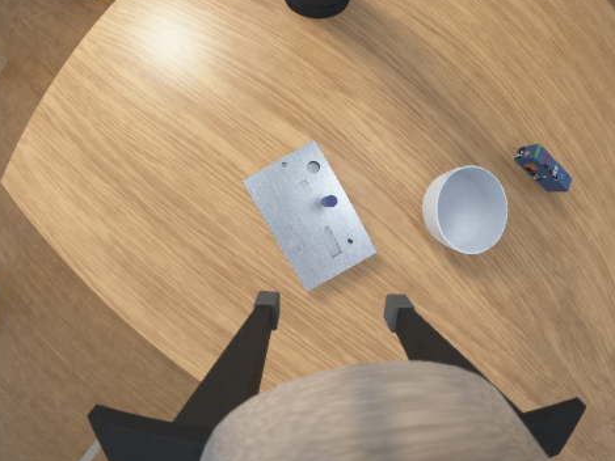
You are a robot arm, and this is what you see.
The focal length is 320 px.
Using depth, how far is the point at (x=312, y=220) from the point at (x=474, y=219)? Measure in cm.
21.5
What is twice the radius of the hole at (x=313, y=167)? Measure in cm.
1.5
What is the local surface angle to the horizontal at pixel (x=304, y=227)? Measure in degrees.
0
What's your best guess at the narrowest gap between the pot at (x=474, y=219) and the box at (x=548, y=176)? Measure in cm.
7.3
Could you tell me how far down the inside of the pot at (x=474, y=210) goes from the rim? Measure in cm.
4.7
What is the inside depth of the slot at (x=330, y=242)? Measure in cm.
1.1
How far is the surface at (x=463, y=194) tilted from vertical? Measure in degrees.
90
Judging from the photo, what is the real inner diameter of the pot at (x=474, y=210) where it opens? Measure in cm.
9.9
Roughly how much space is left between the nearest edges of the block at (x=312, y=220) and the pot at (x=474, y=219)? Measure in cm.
7.2
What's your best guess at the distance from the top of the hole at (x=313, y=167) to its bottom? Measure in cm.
1.7
